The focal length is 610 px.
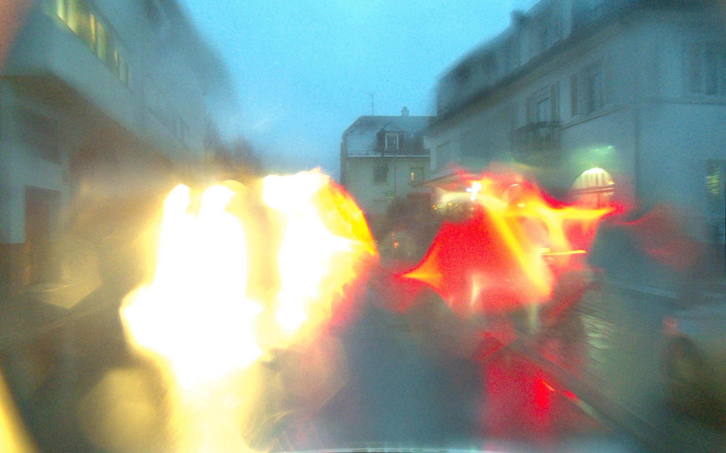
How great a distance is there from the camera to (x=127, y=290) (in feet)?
46.1

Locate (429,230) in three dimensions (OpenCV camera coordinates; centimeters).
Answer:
(190, 21, 1922)

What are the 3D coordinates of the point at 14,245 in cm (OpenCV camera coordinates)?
(-715, 44, 1230)

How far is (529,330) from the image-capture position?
8.45m

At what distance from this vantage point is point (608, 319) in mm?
8961

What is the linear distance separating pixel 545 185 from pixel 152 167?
55.8ft

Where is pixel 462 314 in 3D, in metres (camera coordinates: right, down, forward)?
(1.57, 1.47, 10.31)

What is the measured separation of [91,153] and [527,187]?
54.8 ft

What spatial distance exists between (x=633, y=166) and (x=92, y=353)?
17586 millimetres

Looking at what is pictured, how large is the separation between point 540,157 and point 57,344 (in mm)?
17279

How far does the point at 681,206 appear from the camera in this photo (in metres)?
18.1

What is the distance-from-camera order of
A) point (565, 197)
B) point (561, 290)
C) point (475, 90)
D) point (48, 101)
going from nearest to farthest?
point (561, 290) < point (48, 101) < point (565, 197) < point (475, 90)

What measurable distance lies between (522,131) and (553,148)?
3.63 metres

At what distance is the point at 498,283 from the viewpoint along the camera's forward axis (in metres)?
9.74

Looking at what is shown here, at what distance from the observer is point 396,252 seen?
19.1 m

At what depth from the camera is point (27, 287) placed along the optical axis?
1297cm

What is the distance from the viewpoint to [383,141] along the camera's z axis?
169 ft

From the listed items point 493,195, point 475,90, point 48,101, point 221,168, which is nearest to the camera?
point 48,101

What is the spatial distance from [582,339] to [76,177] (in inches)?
655

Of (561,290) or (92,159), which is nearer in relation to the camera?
(561,290)

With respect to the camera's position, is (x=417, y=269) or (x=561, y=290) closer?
(x=561, y=290)

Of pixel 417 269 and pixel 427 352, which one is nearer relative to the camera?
pixel 427 352

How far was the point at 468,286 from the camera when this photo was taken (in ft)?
32.1
